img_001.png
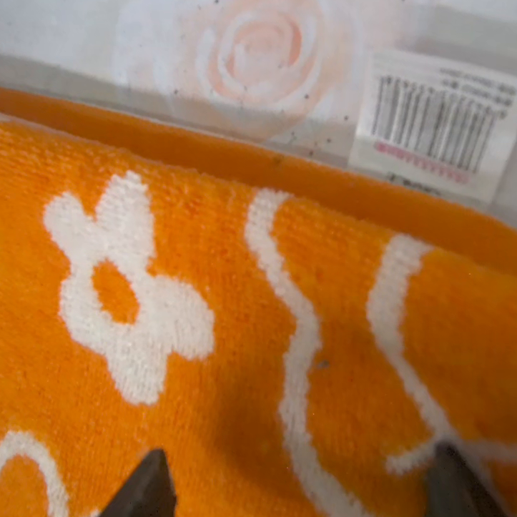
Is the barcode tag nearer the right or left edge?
Right
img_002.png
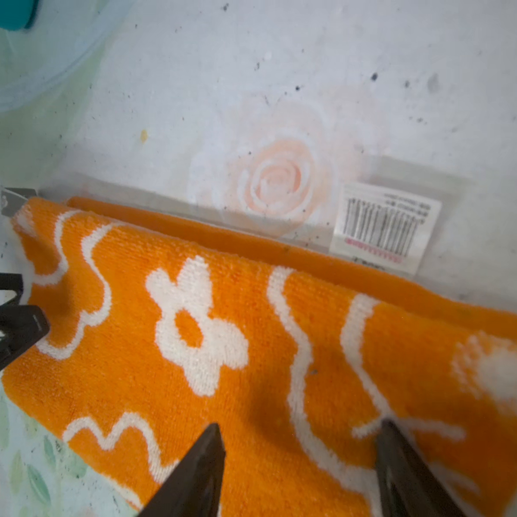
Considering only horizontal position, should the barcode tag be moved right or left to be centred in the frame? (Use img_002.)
Left
